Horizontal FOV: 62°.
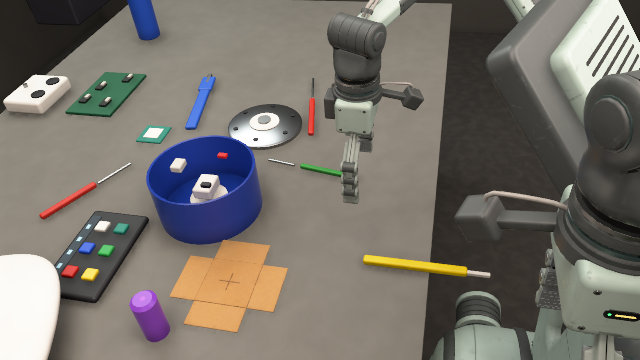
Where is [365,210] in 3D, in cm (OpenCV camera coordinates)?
(9.5, 6.4, 110.5)

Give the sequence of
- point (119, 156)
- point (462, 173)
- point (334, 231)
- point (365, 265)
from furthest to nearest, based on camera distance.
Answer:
point (462, 173), point (119, 156), point (334, 231), point (365, 265)

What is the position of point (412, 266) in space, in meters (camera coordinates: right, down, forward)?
(0.169, 0.158, 0.969)

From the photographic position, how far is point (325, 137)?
1.307m

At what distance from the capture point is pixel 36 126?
1.436 meters

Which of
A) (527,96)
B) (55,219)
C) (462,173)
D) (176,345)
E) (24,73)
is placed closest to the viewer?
(527,96)

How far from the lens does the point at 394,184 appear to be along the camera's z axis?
1160mm

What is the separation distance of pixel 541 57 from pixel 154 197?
769 millimetres

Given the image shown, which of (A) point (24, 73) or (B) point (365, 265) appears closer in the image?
(B) point (365, 265)

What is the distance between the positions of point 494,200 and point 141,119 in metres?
1.250

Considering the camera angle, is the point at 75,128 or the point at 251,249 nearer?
the point at 251,249

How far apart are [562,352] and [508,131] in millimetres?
1946

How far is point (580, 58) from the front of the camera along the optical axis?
1.593ft

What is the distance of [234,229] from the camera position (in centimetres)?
106.4

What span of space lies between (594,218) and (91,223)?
1031mm

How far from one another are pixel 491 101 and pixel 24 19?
106.90 inches

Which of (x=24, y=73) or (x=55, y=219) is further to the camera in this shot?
(x=24, y=73)

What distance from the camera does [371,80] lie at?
2.362ft

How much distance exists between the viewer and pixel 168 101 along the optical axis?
1486 mm

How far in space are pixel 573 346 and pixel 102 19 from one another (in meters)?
3.933

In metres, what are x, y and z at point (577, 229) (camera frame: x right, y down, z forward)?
(0.146, 0.028, 0.299)

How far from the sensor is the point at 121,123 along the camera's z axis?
1418 millimetres

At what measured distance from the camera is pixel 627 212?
26.5 centimetres
